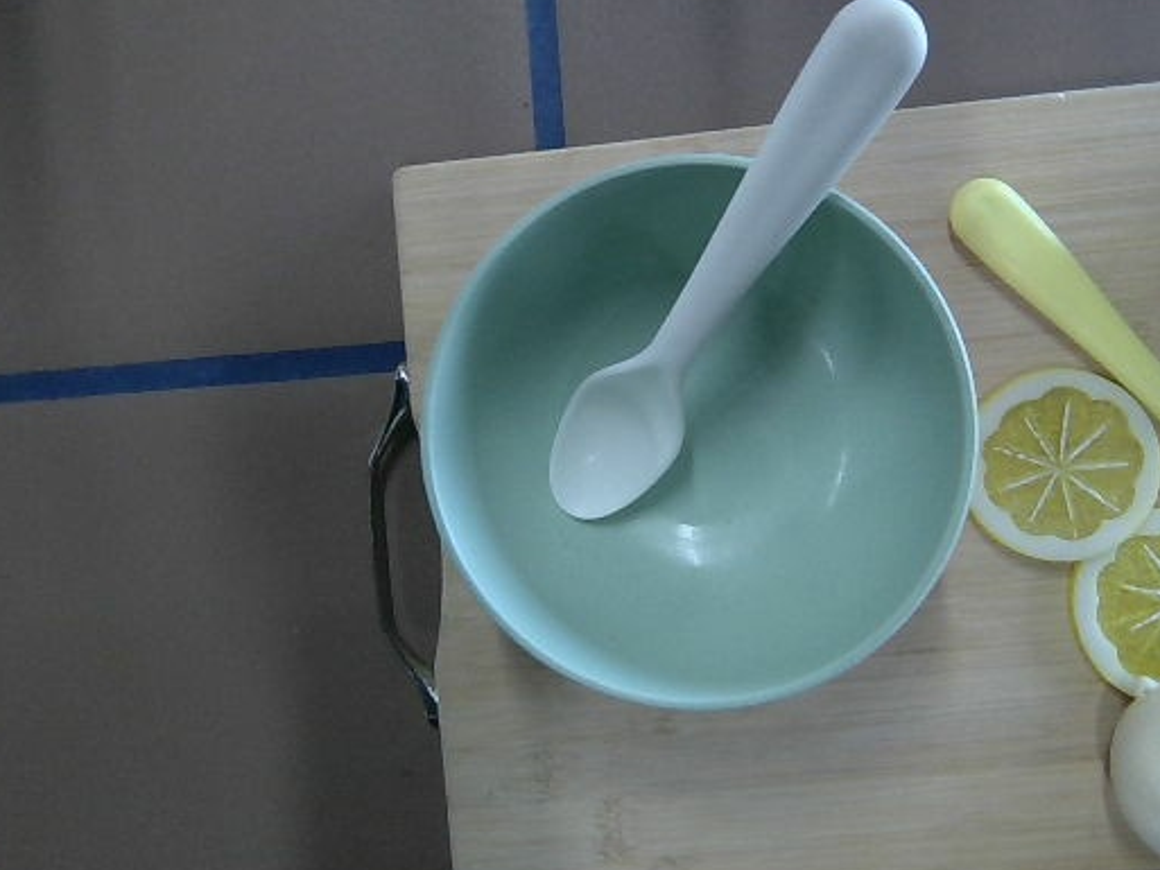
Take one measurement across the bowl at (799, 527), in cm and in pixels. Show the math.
Physical span ≈ 13.5 cm
Edges: (699, 157), (699, 708)
Span in the image = 708 − 157 = 551 px
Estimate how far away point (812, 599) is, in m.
0.28
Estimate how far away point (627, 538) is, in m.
0.30
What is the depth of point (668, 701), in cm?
25.3
